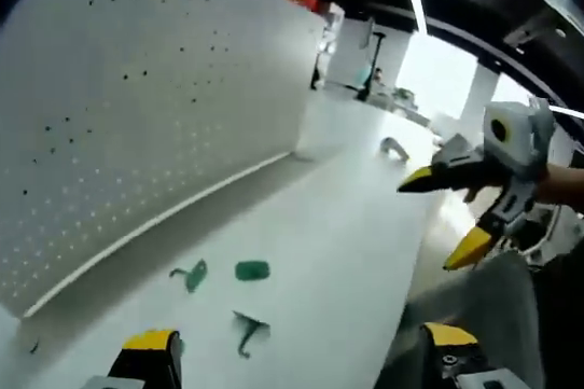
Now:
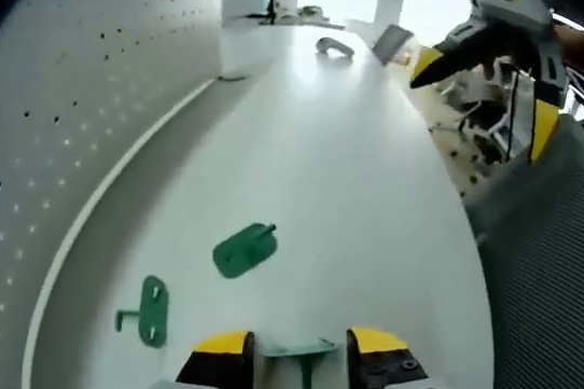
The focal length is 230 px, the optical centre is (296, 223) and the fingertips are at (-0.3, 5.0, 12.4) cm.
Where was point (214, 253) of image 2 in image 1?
[236, 265]
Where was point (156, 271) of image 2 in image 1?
[205, 259]
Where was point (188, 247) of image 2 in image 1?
[225, 255]
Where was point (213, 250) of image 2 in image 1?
[237, 263]
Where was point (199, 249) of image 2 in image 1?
[231, 259]
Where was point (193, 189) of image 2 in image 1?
[241, 229]
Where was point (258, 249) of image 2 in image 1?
[258, 273]
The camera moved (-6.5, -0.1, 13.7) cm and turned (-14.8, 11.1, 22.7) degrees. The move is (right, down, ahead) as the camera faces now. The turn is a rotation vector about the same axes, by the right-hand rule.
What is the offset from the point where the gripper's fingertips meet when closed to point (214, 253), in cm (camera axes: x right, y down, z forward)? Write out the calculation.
Same point in image 1: (236, 265)
Lens distortion: too large to triangulate
Estimated depth ≈ 14.2 cm
Right of the camera ≈ -5.3 cm
Down from the camera ≈ 2.0 cm
From the fingertips = (right, down, depth) − fingertips = (-5.3, 2.0, 14.2) − (-0.3, 5.0, 12.4) = (-5.0, -3.0, 1.8) cm
Would closing now pinch that exact spot? no
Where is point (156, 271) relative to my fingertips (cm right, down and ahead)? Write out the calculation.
Same point in image 1: (205, 259)
Lens distortion: too large to triangulate
Estimated depth ≈ 13.9 cm
Right of the camera ≈ -10.0 cm
Down from the camera ≈ 3.4 cm
From the fingertips = (right, down, depth) − fingertips = (-10.0, 3.4, 13.9) − (-0.3, 5.0, 12.4) = (-9.7, -1.6, 1.5) cm
Would closing now pinch that exact spot? no
